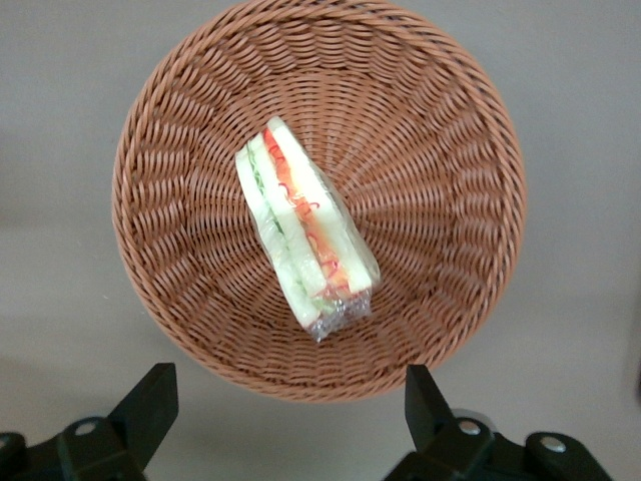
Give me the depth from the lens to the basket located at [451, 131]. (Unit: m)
0.286 m
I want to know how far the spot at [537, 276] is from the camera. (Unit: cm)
33.9 cm
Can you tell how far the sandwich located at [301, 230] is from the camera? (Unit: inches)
9.0 in
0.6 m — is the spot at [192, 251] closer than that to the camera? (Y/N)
Y
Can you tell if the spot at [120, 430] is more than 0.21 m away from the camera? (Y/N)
N
